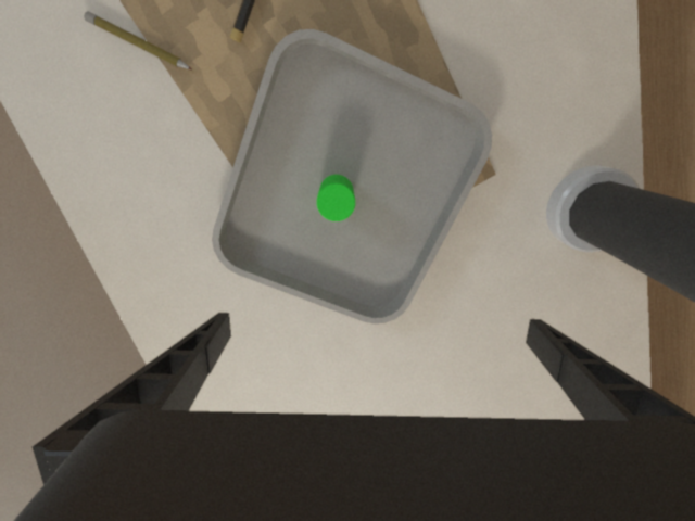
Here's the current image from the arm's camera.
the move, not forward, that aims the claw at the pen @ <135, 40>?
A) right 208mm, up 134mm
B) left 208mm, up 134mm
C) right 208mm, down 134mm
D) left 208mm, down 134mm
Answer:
B
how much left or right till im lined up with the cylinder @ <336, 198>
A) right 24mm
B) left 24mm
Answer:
B
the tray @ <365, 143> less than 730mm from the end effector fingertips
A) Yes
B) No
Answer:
A
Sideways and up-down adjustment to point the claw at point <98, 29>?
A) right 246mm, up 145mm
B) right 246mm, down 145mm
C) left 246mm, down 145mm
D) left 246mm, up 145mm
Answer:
D
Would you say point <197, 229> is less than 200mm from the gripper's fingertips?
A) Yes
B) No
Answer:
B
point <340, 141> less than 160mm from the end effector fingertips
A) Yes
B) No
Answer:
B
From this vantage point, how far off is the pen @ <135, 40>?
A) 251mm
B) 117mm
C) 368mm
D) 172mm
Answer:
C
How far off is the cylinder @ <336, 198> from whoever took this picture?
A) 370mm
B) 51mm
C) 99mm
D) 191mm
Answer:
A
